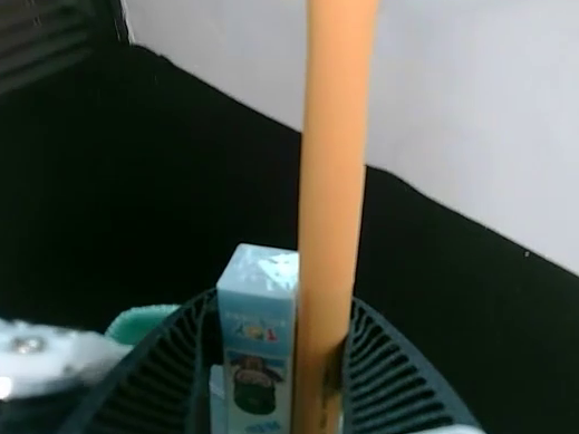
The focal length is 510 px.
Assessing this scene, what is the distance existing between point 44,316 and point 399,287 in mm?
285

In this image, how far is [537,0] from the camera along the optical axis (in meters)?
0.30

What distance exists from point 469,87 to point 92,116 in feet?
1.36

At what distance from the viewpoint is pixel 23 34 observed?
0.58 m

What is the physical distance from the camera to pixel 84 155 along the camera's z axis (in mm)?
535

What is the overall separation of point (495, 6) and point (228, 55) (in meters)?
0.30

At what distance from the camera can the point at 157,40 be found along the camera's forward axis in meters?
0.63

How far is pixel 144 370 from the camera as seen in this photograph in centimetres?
9.7

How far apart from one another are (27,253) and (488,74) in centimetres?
40.3

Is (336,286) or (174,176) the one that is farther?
(174,176)

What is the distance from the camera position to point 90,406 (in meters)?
0.09

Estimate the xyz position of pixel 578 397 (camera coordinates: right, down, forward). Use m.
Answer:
(0.197, 0.123, 0.347)

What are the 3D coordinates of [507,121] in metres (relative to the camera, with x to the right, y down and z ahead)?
(0.156, -0.069, 0.364)

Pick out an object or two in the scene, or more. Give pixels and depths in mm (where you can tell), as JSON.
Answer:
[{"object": "orange stick", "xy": [331, 119]}, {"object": "light-blue box", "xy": [259, 333], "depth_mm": 115}]

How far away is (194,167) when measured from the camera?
0.52 metres

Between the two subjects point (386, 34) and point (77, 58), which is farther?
point (77, 58)

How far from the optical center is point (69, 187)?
1.660ft
